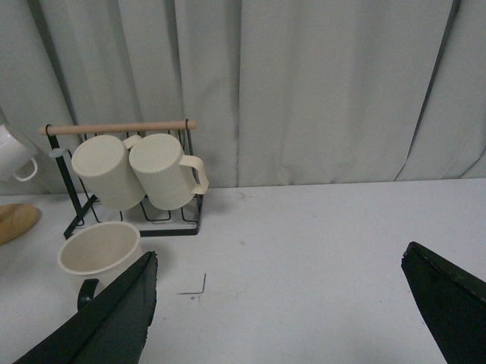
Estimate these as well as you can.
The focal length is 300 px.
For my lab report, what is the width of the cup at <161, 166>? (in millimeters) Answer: 83 mm.
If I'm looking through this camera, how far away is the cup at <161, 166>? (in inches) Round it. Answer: 16 in.
